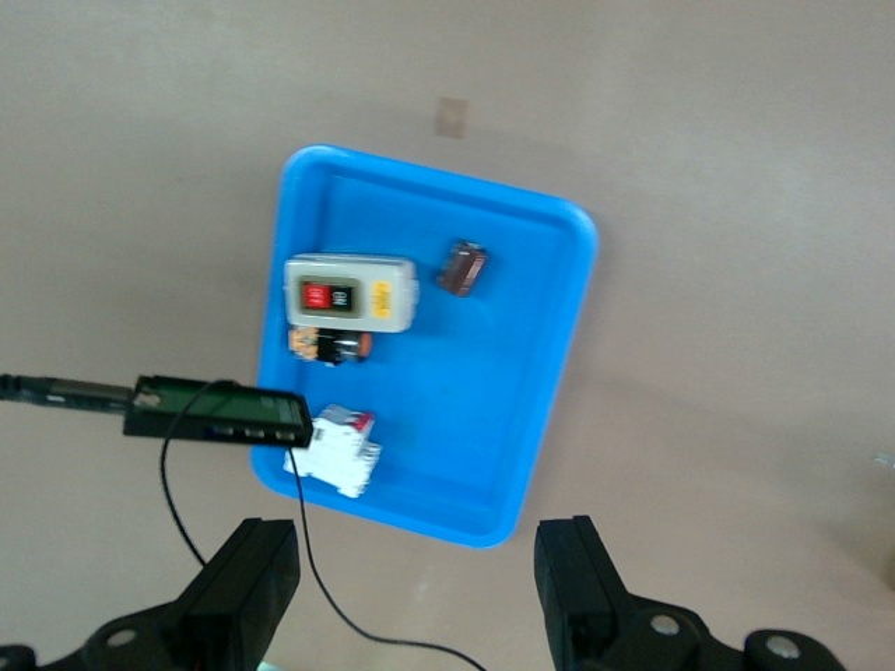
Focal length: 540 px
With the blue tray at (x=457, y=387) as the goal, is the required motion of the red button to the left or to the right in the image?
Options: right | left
right
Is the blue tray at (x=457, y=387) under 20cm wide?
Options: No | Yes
No
